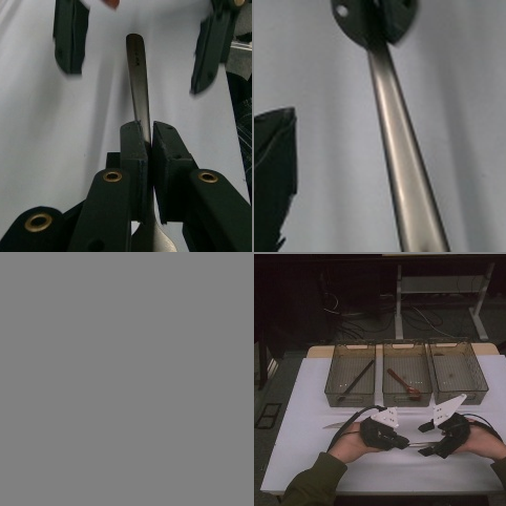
- Checking: how far is the spot at pixel 377,70 from my camera right now?
1: 54 centimetres 2: 25 centimetres 3: 11 centimetres 4: 119 centimetres
- 3
- What's the depth of the spot at pixel 488,75 in this frame?
1: 32 centimetres 2: 54 centimetres 3: 19 centimetres 4: 11 centimetres
- 3
- What's the distance between the spot at pixel 377,70 and the spot at pixel 488,75?
1: 33 centimetres 2: 18 centimetres 3: 10 centimetres
- 3
- The spot at pixel 471,170 is how far from the spot at pixel 415,32?
1: 17 centimetres 2: 8 centimetres
- 2
- camera to the spot at pixel 296,25 distance pls
1: 33 centimetres 2: 22 centimetres
- 2
- Camera-to-spot at pixel 471,170 range?
1: 8 centimetres 2: 17 centimetres
- 2
- How far from the camera would you say the spot at pixel 415,32 is?
1: 5 centimetres 2: 10 centimetres 3: 21 centimetres
- 3
